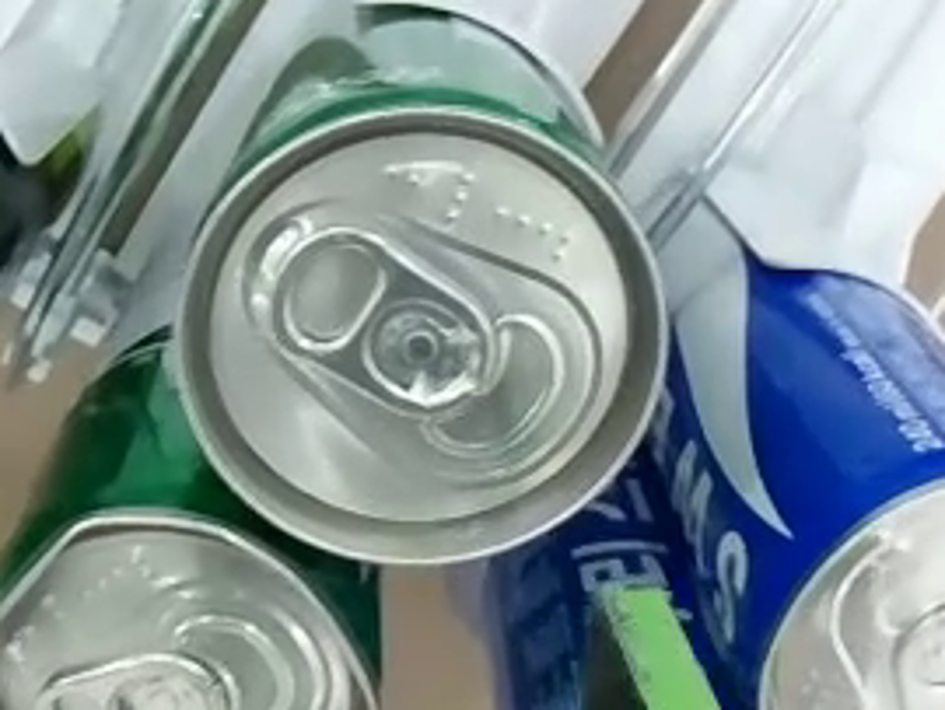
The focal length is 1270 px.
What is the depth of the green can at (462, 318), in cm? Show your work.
Physical span ≈ 5.0 cm
Endpoints: (222, 195), (648, 414)
Apparent span = √((648 − 222)² + (414 − 195)²) = 479 px
Distance from the camera = focal length × physical span ÷ apparent span = 1270 × 5.0 ÷ 479 = 13.3 cm
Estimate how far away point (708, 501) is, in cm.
17.2
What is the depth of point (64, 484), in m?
0.148
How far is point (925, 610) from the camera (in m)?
0.138
